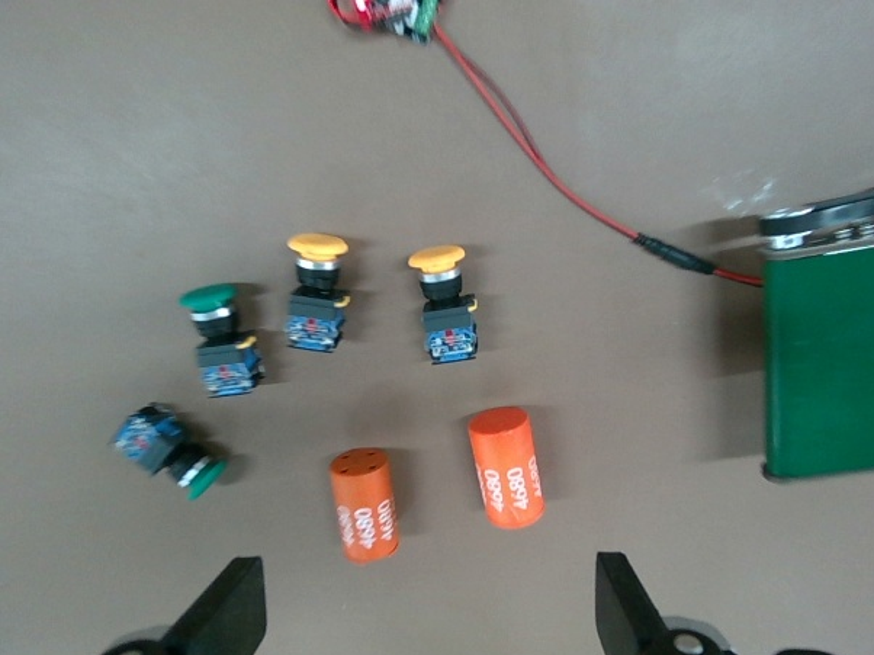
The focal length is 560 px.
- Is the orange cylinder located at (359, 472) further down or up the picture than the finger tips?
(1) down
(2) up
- (2)
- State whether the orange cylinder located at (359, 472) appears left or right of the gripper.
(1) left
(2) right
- (1)
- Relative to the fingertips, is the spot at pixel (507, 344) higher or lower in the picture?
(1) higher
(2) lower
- (1)
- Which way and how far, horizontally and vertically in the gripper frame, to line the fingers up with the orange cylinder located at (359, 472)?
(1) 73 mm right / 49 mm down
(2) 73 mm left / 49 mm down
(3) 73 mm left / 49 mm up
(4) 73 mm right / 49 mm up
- (2)
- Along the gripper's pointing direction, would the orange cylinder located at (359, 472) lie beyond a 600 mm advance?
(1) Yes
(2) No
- (2)
